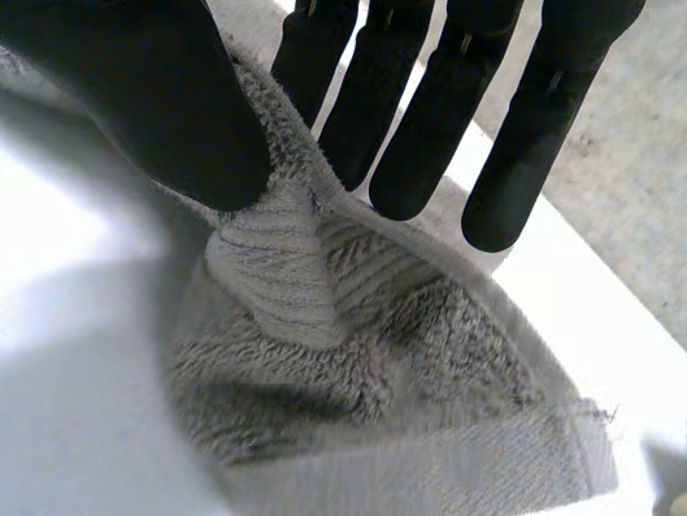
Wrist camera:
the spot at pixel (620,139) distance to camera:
549 mm.
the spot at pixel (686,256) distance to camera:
535 mm.
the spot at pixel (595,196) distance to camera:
570 mm.
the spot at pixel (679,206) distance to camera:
530 mm.
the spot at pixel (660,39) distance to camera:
513 mm.
